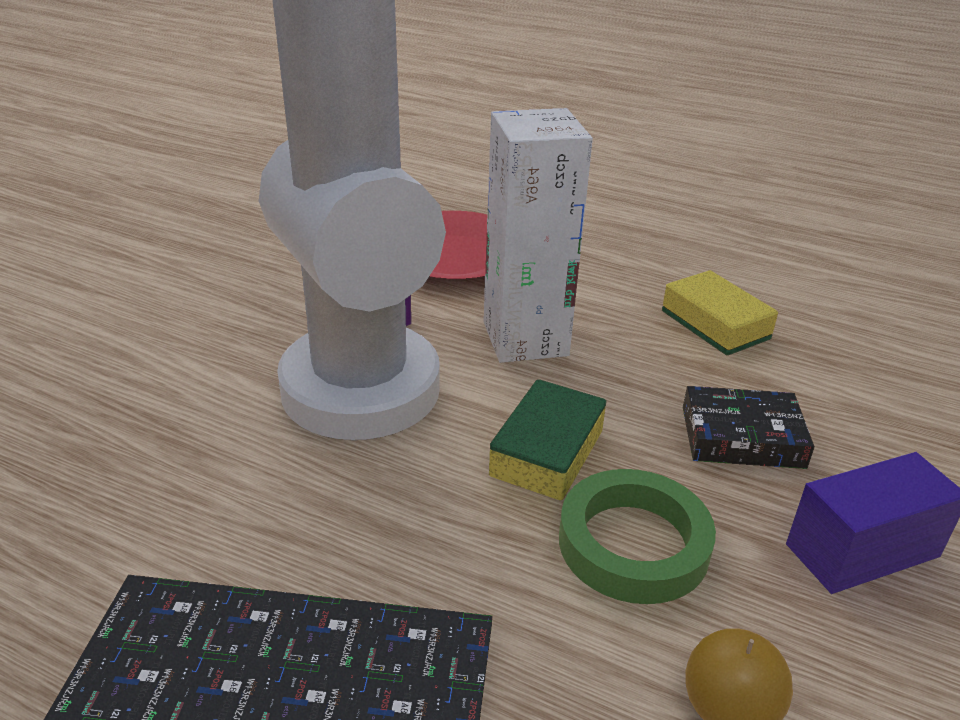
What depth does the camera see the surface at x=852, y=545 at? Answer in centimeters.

Depth: 56.7 cm.

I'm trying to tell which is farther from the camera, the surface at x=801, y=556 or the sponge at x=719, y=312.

The sponge at x=719, y=312 is the farther one.

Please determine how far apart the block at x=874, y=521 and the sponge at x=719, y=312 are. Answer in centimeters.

Roughly 31.0 cm in a straight line.

